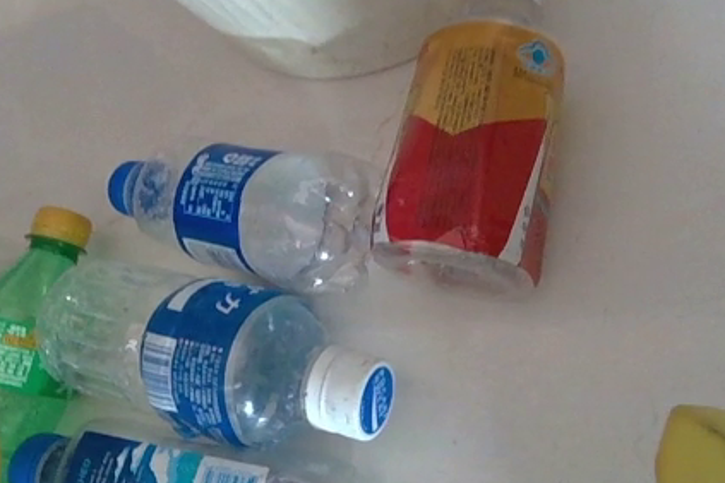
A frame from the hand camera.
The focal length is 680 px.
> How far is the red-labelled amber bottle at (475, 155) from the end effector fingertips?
153 millimetres.
